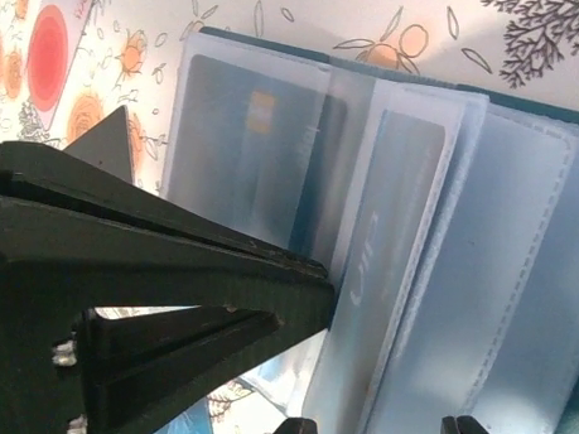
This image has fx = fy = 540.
- distance from camera to point [96, 370] (mm): 139
- dist point [519, 390] to point [395, 38] (mm): 90
- camera range gap point [453, 86] over point [563, 270] (mm): 29
